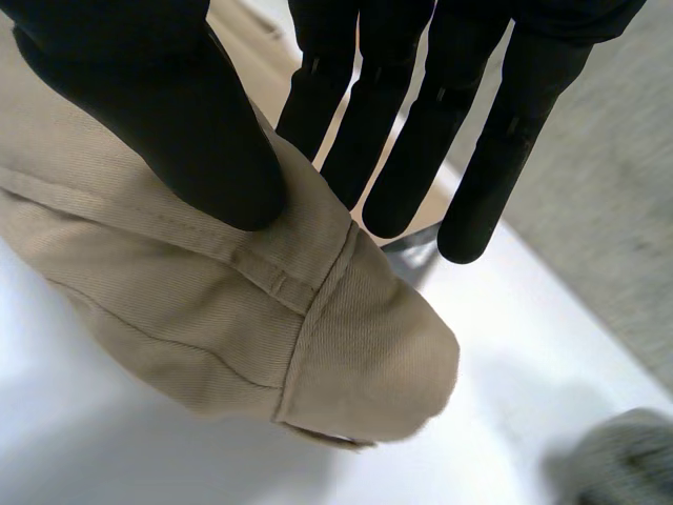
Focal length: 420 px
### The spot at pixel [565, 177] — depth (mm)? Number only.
573

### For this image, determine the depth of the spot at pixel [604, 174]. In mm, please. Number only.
545

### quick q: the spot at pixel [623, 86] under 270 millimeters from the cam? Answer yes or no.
No

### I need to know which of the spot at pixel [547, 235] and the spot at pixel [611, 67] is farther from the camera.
spot at pixel [547, 235]

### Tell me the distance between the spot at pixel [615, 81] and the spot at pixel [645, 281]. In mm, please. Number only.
261

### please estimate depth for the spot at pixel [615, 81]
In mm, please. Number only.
519

